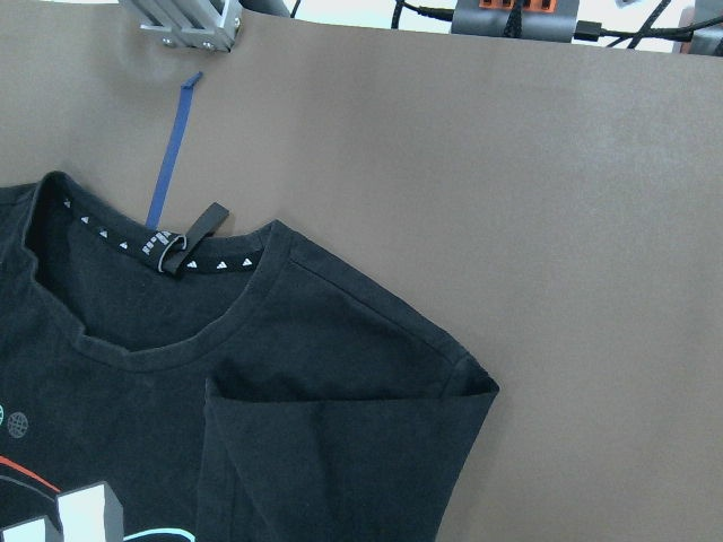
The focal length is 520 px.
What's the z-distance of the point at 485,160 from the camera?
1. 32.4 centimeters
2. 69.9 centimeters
1
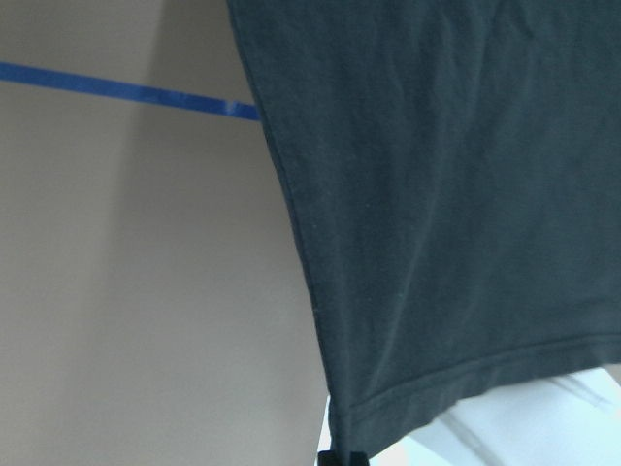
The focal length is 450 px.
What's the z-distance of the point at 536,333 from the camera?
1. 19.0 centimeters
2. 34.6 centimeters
2
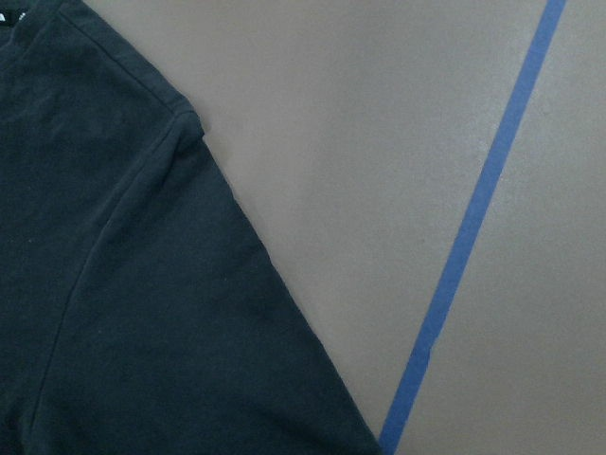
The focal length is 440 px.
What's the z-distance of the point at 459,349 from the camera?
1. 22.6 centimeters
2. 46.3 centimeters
1
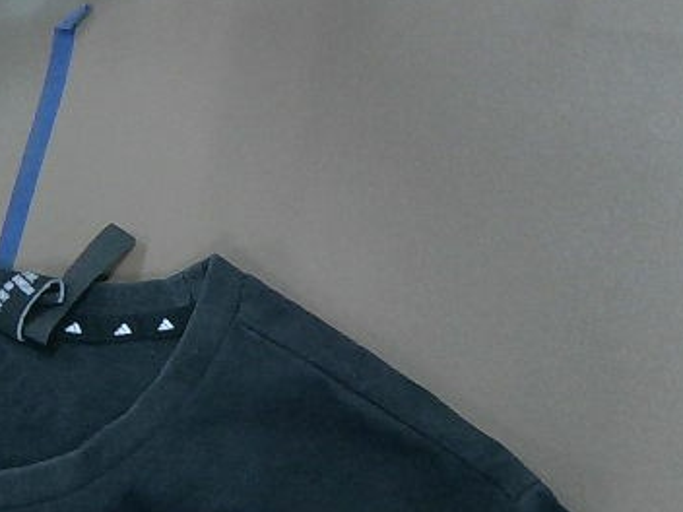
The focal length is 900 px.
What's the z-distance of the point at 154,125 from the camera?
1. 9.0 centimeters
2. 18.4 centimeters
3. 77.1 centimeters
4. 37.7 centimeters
4
